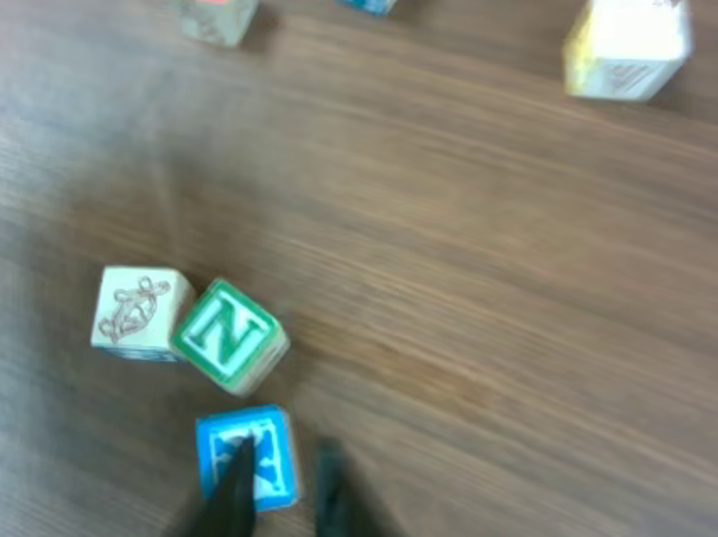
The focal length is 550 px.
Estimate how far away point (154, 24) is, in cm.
28.3
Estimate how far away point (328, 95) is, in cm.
25.8
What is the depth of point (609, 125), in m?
0.238
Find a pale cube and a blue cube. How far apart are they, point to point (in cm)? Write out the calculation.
Pale cube: at (146, 294), depth ≈ 20.4 cm
Blue cube: at (262, 423), depth ≈ 18.4 cm
Gap in the image plane ≈ 6.1 cm
Depth gap = 20.4 - 18.4 = 2.0 cm
Straight-line distance = sqrt(gap in the image plane^2 + depth gap^2) = sqrt(6.1^2 + 2.0^2) = 6.4 cm
